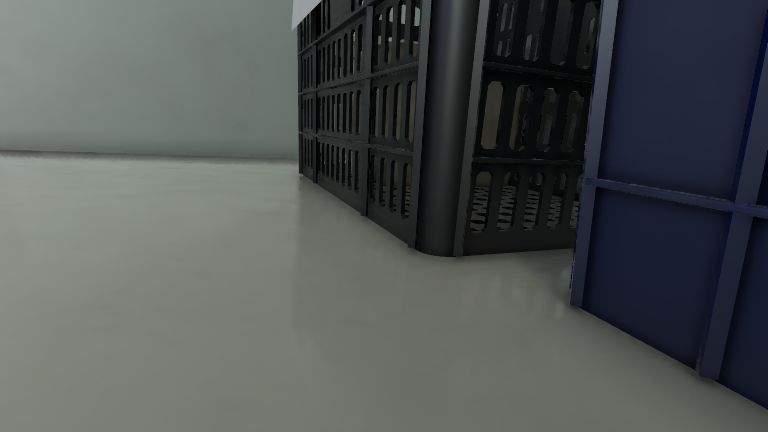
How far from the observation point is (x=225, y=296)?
17.9 cm

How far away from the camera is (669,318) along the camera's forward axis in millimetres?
152

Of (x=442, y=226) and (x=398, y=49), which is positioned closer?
(x=442, y=226)

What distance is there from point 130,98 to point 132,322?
0.66 m

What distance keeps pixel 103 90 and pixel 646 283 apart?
785mm

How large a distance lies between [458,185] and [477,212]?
135 mm

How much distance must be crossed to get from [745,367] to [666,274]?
1.41 inches

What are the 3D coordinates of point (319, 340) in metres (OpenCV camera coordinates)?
(-0.024, 0.045, 0.148)

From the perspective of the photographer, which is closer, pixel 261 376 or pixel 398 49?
pixel 261 376

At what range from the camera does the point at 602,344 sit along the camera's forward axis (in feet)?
0.52

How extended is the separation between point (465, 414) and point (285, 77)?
0.74m

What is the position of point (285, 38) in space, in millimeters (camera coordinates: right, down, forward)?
(-179, -323, 738)

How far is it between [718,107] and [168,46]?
29.96 inches

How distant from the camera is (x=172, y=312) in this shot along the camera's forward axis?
161 millimetres

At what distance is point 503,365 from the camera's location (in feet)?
0.46

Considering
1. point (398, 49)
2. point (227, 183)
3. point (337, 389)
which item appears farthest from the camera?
point (227, 183)

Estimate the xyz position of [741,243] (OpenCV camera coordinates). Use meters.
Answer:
(0.111, 0.009, 0.126)

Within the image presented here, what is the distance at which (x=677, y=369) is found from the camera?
144 millimetres

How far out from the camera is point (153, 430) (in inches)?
3.98

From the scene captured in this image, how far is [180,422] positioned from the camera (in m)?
0.10

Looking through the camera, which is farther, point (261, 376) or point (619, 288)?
point (619, 288)

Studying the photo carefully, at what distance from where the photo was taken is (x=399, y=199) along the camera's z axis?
28.6 cm

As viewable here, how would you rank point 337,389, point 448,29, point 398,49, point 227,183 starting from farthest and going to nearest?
point 227,183 > point 398,49 > point 448,29 > point 337,389
